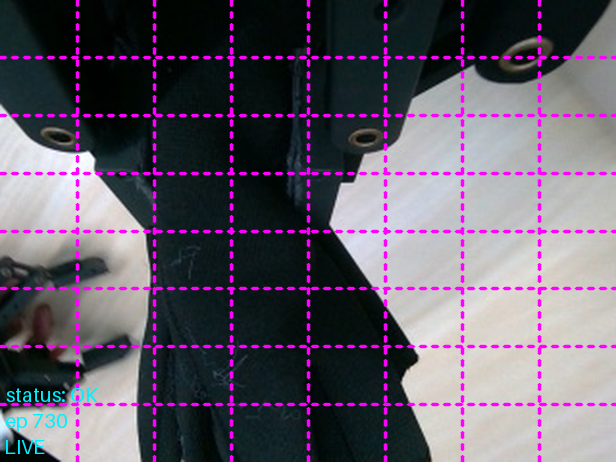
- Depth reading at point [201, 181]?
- 7.9 cm
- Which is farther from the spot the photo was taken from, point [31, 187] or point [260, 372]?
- Point [31, 187]
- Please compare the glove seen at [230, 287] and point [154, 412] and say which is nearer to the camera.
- The glove seen at [230, 287]
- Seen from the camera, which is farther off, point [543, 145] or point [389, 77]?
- Point [543, 145]
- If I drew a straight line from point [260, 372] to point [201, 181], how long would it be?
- 3.9 cm
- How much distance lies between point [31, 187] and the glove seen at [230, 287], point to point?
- 30.7 cm
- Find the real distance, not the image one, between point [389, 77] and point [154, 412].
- 9.5 cm
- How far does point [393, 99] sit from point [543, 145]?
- 24.0 cm
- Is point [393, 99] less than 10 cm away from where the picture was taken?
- Yep
